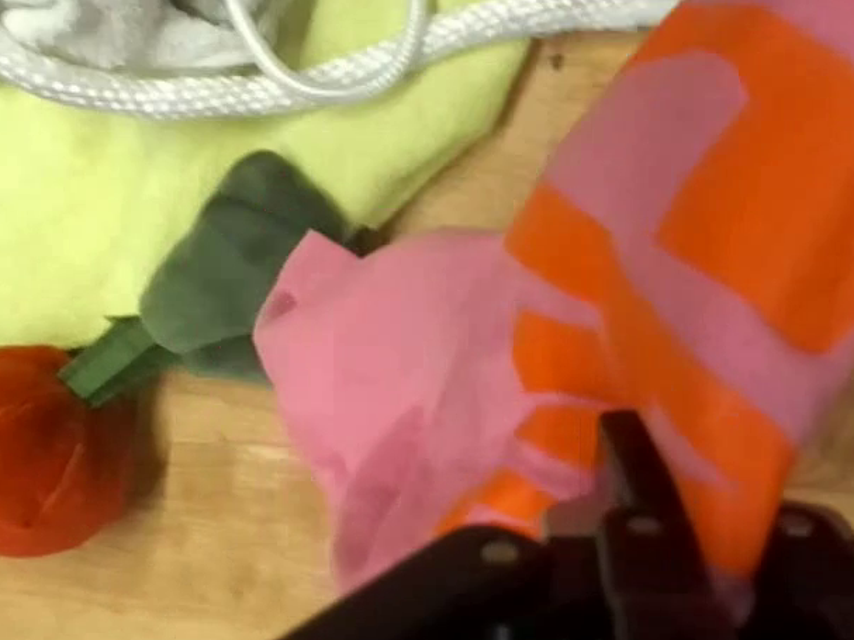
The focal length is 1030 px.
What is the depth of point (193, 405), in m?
0.420
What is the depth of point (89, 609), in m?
0.440
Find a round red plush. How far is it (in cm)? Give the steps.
Position in the image: (11, 453)
Opposite edges: (28, 346), (28, 557)
Apparent size = 557 - 346 = 211 px
Real size ≈ 7.7 cm
Depth = focal length · real size / apparent size = 1030 · 7.7 / 211 = 37.6 cm
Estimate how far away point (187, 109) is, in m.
0.348
